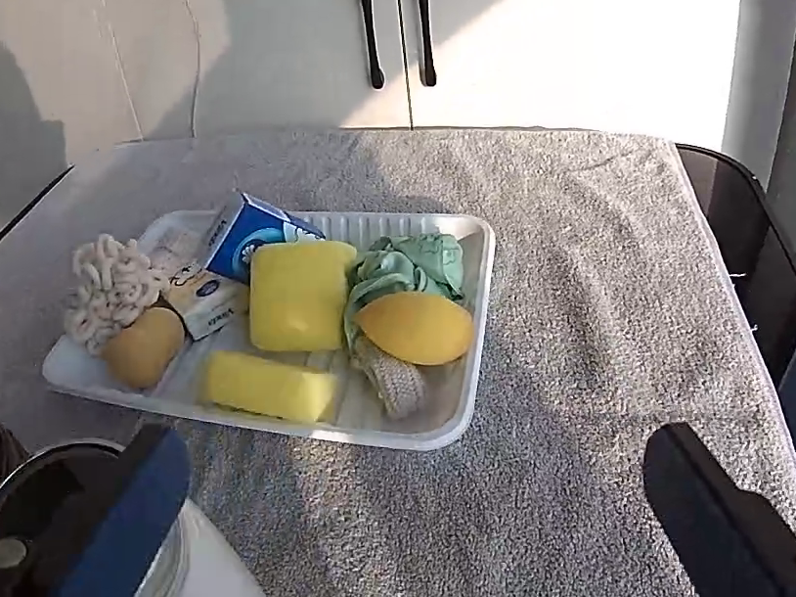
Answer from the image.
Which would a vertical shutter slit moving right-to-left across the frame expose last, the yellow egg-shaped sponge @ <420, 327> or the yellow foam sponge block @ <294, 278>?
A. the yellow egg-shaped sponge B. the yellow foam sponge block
B
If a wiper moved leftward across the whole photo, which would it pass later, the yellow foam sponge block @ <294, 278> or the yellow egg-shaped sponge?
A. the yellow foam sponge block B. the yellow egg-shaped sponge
A
